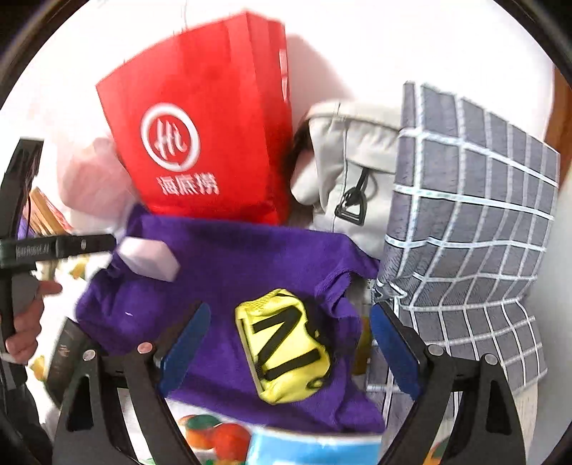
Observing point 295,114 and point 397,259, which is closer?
point 397,259

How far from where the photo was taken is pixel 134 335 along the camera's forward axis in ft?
0.671

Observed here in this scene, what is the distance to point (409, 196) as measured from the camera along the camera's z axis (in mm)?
142

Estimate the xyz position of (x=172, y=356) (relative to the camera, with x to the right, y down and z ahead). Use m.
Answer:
(-0.043, 0.041, 0.064)

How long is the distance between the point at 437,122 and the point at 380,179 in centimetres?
8.7

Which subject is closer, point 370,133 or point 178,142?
point 370,133

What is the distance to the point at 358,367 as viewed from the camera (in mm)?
179

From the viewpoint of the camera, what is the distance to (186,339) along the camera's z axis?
7.6 centimetres

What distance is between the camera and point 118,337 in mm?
198

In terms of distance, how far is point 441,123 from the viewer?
0.376ft

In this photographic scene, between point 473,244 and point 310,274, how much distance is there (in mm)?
176

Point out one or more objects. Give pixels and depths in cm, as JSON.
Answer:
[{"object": "yellow pouch", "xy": [284, 345], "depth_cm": 17.7}, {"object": "pale backpack", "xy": [343, 172], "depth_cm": 21.8}, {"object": "red paper bag", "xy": [207, 143], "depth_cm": 20.2}, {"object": "purple towel", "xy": [229, 272], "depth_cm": 26.2}, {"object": "grey checked cushion", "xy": [465, 222], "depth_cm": 14.2}, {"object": "white foam block", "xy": [148, 259], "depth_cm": 22.5}]

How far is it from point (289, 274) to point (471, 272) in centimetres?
20.4

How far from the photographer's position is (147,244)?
0.234m

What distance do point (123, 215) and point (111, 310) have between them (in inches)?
6.34

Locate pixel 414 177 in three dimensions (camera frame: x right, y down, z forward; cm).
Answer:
(8.8, -4.7, 13.5)

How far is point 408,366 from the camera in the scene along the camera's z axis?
6.4 centimetres

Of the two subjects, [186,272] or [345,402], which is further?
[186,272]
